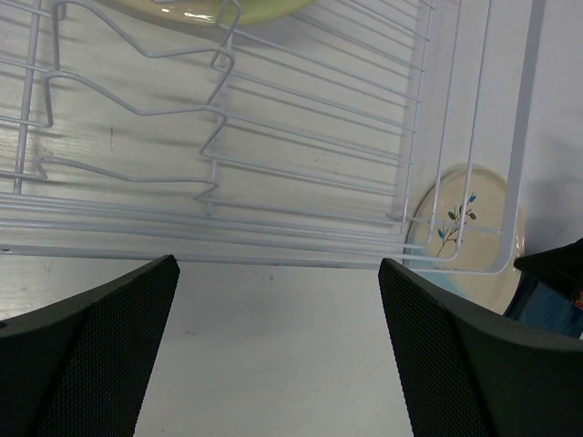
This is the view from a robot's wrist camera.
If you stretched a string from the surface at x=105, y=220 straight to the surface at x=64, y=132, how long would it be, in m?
0.061m
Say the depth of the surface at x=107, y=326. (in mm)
95mm
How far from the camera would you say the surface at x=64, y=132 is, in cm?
22.4cm
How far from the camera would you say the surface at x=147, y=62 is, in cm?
24.3cm
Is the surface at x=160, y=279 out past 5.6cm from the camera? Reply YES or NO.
YES
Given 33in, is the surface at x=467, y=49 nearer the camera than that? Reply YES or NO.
YES
